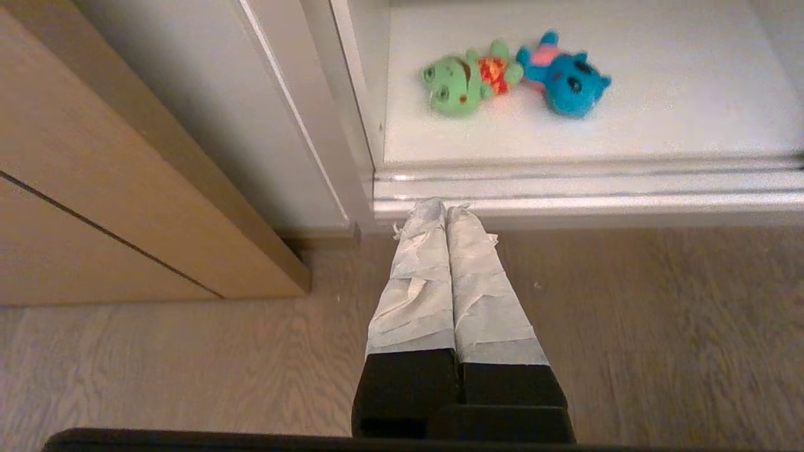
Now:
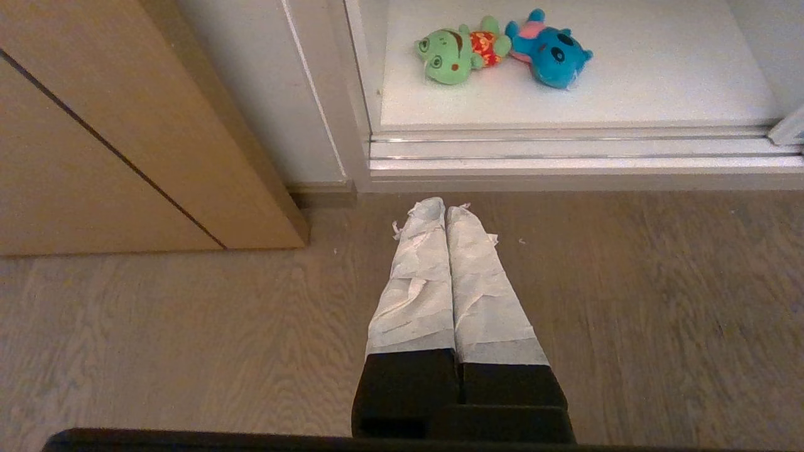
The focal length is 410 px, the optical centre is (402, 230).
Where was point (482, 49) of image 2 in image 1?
[492, 78]
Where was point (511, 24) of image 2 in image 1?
[523, 49]
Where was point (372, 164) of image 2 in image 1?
[376, 205]
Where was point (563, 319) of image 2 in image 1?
[584, 373]
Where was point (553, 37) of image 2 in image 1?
[569, 64]
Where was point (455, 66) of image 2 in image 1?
[463, 98]
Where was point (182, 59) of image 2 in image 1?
[156, 144]
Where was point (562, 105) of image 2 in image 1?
[579, 136]
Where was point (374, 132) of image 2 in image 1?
[378, 169]
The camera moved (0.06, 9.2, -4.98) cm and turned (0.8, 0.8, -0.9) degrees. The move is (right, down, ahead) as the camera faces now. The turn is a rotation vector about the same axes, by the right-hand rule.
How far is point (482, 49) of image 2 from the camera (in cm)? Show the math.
Match in image 1: (492, 78)
Lens distortion: small
With the camera's turn undone = (492, 78) rotated by (-0.8, -0.8, 0.9) degrees = (488, 86)
Disparity in y = 86 - 49 = 37 px
Pixels from centre = 86 - 230 = -144 px
Depth = (focal length * move down - pixels from centre * move ahead) / disparity = (410 * 9.2 - (-144) * (-4.98)) / 37 = (3772 - 717.12) / 37 = 3054.88 / 37 = 82.6 cm
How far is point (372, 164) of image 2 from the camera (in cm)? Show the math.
Match in image 1: (376, 205)
Lens distortion: small
With the camera's turn undone = (376, 205) rotated by (-0.8, -0.8, 0.9) degrees = (371, 210)
Disparity in y = 210 - 164 = 46 px
Pixels from centre = 210 - 230 = -20 px
Depth = (focal length * move down - pixels from centre * move ahead) / disparity = (410 * 9.2 - (-20) * (-4.98)) / 46 = (3772 - 99.6) / 46 = 3672.4 / 46 = 79.8 cm
